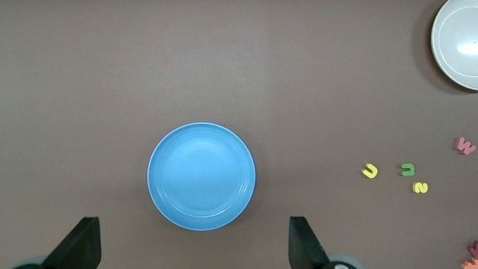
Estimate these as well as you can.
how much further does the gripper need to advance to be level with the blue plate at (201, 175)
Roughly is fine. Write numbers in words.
Four hundred thirty-one millimetres
